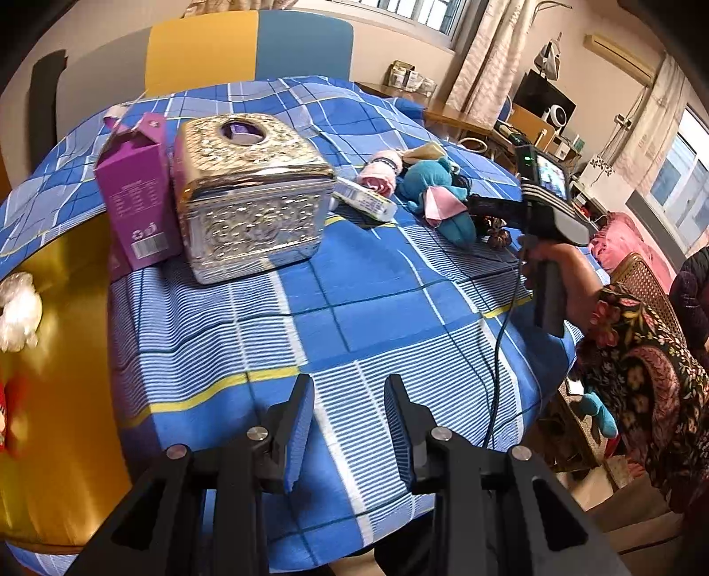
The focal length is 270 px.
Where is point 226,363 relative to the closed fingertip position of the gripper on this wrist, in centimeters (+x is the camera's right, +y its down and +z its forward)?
(-8.5, 0.4, 4.4)

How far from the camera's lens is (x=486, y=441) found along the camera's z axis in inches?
7.33

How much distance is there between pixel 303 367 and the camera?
191 millimetres

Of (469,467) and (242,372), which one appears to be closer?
(469,467)

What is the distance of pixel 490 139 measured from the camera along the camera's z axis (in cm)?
138.6

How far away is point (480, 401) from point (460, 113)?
1558mm

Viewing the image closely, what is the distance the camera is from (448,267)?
11.75 inches

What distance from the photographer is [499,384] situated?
0.218m

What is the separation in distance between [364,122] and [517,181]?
1.585ft

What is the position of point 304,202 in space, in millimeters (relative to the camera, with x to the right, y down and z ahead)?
(-33, -82, 195)

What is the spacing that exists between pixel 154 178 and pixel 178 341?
0.133 meters

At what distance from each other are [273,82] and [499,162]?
1.898 m

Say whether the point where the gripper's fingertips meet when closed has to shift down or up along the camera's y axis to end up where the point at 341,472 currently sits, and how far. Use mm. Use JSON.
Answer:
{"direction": "down", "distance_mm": 71}

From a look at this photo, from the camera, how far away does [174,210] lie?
191 millimetres

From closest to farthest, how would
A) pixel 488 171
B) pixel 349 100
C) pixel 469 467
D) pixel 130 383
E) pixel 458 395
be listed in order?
1. pixel 469 467
2. pixel 130 383
3. pixel 458 395
4. pixel 349 100
5. pixel 488 171

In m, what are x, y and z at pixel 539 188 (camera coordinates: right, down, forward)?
(0.204, -0.128, 0.215)

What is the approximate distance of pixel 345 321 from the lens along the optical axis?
223 millimetres

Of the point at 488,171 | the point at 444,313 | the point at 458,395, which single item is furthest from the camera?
the point at 488,171

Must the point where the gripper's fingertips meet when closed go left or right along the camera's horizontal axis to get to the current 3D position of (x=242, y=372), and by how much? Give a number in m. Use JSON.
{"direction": "left", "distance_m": 0.072}

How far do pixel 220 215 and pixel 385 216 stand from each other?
0.194 metres

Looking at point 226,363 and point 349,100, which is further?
point 349,100

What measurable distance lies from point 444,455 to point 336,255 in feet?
0.735

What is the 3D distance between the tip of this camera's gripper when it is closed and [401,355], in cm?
9.5

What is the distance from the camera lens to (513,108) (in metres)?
1.463

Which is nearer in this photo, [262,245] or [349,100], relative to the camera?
[262,245]

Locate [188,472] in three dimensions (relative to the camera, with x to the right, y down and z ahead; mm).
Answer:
(-46, 47, 59)

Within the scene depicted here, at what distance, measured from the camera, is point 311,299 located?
229 millimetres
